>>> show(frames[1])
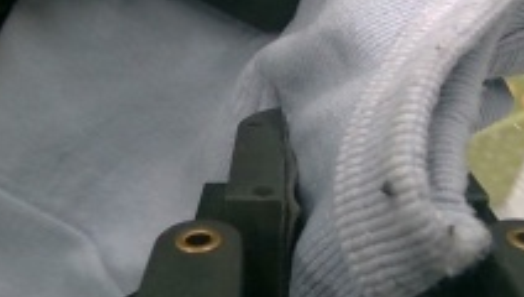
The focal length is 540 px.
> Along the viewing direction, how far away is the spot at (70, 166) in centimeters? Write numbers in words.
twelve centimetres
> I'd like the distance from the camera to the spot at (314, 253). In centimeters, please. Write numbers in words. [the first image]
eight centimetres
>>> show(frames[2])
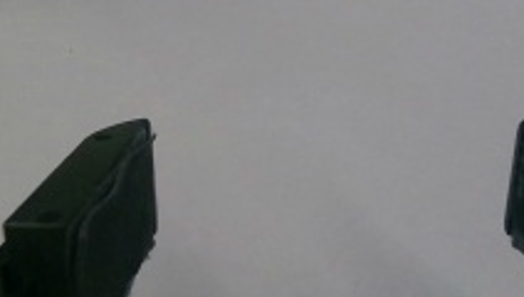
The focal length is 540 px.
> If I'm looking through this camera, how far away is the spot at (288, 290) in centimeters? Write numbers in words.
sixteen centimetres
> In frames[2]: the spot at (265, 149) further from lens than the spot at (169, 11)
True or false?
false
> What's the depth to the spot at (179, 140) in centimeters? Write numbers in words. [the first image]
eleven centimetres
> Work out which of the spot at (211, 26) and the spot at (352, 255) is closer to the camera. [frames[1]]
the spot at (352, 255)
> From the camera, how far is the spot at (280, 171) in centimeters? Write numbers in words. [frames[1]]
eight centimetres
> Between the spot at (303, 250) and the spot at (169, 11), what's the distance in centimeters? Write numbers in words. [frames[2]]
fourteen centimetres
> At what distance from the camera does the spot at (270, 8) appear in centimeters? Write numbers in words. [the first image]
ten centimetres
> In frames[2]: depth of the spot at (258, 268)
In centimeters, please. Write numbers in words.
sixteen centimetres
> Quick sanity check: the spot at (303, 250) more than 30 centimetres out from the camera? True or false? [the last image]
false
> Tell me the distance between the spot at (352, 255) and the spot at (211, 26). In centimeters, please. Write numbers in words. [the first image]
six centimetres
